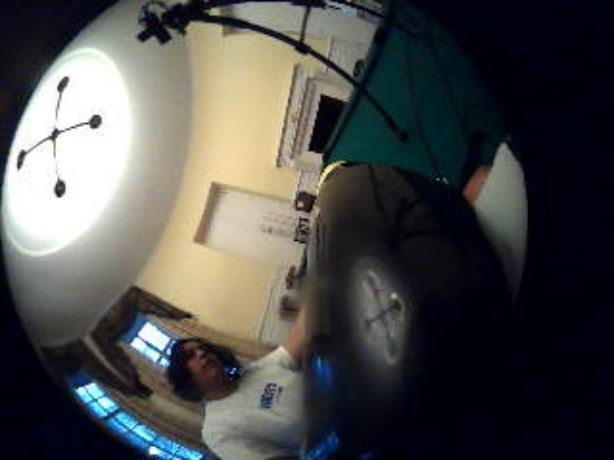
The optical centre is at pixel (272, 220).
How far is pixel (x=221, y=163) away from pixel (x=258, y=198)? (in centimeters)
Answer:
I get 116.5 cm.
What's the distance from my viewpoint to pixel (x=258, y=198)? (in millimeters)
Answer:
It's roughly 3478 mm from the lens.
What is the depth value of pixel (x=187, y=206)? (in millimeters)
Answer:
Looks like 3457 mm.
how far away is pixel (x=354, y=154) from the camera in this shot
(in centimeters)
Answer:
Somewhere near 72.6 cm.
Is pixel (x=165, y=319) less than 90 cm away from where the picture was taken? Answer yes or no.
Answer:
No.
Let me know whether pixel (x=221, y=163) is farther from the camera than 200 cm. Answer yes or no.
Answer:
Yes.
